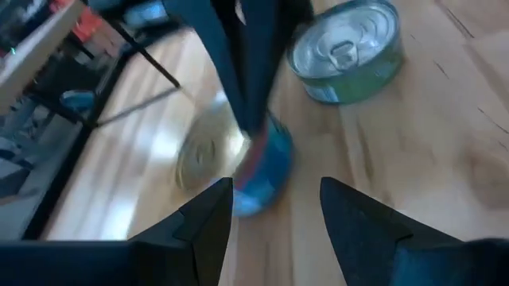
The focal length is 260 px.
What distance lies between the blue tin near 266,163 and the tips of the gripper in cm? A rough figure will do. 5
